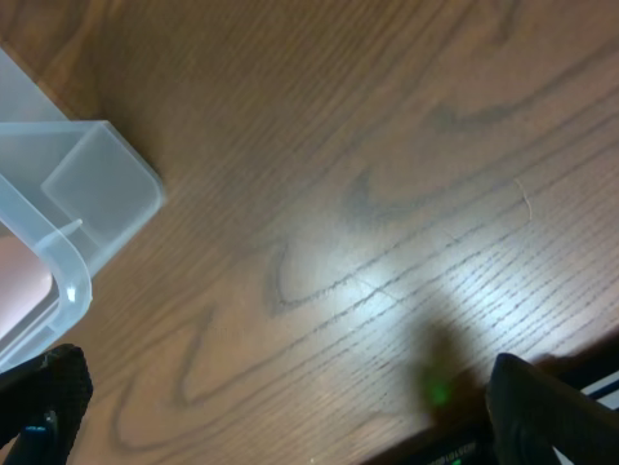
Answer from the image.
Between the spot at pixel (617, 213) and the spot at pixel (424, 444), the one lying at greater depth is the spot at pixel (424, 444).
The distance from the camera to the spot at pixel (261, 372) is 34 centimeters.
As far as I can tell, the spot at pixel (254, 97) is 26 centimeters from the camera.
The spot at pixel (261, 372) lies at a distance from the spot at pixel (254, 97) of about 21 centimeters.
The spot at pixel (151, 261) appears at a camera distance of 31 centimeters.
